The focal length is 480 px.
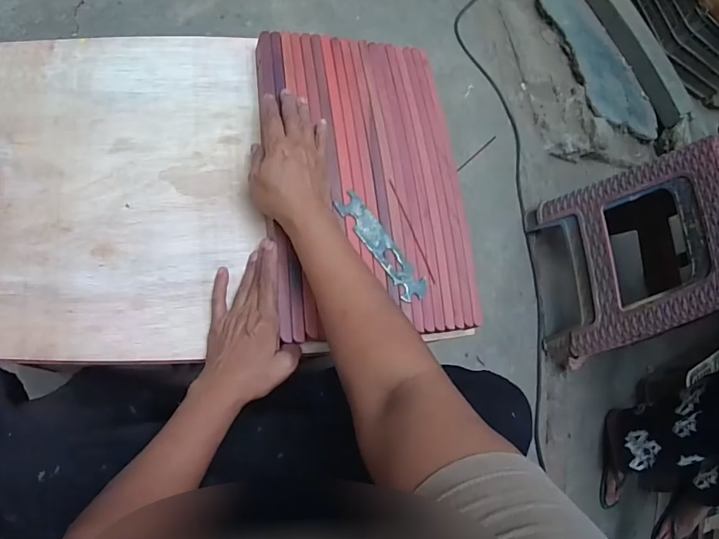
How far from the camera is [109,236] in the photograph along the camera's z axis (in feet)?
1.444

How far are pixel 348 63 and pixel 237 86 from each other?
14.2cm

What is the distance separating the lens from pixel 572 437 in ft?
3.339

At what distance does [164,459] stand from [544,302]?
911 millimetres

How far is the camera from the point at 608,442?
1.042m

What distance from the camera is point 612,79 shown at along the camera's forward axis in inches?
50.40

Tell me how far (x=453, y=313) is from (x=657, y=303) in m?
0.526

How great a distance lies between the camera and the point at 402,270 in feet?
1.676

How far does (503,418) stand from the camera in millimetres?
414

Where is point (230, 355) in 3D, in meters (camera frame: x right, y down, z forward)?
(-0.113, 0.079, 0.413)

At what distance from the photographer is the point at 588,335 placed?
918 mm

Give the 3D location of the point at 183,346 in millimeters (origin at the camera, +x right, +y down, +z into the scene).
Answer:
(-170, 78, 441)

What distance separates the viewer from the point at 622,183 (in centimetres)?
83.3

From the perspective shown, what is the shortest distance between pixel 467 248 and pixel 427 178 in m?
0.094

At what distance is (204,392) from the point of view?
38.9 centimetres

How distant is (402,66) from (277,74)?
17.5 cm

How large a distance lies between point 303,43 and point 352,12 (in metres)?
0.609

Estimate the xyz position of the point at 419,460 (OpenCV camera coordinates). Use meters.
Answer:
(0.042, 0.120, 0.285)
